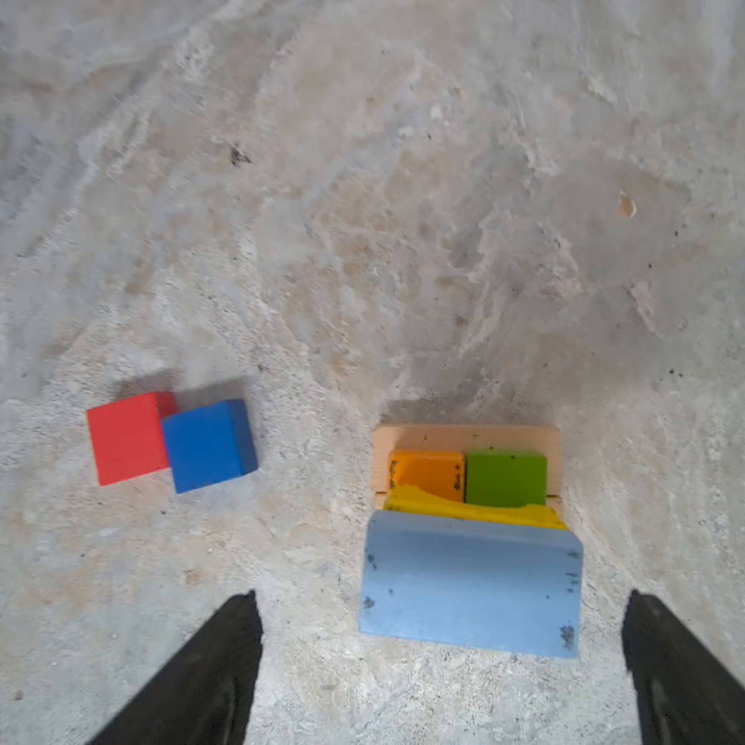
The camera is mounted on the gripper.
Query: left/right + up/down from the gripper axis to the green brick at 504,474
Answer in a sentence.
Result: To center the green brick at 504,474 on the tool axis, the gripper moves 3 cm right and 3 cm down.
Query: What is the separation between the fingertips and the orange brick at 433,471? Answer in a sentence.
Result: Measured at the fingertips, my distance to the orange brick at 433,471 is 9 cm.
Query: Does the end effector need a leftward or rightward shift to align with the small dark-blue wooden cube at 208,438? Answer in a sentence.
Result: From the hand's current position, the small dark-blue wooden cube at 208,438 is to the left.
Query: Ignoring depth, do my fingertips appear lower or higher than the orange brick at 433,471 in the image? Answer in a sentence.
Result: In the image, the fingertips appear lower than the orange brick at 433,471.
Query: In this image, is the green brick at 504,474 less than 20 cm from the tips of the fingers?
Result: Yes.
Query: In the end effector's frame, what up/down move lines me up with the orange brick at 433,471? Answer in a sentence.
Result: For the arm to point straight at the orange brick at 433,471, its up/down shift in the gripper frame is 3 cm down.
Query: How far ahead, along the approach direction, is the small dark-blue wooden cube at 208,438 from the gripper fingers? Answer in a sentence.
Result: Projected onto the approach axis, the distance from the fingertips to the small dark-blue wooden cube at 208,438 comes to 10 cm.
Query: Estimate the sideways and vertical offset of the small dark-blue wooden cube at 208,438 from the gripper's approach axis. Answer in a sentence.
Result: The alignment correction needed for the small dark-blue wooden cube at 208,438 in the gripper's frame is 9 cm left and 3 cm down.
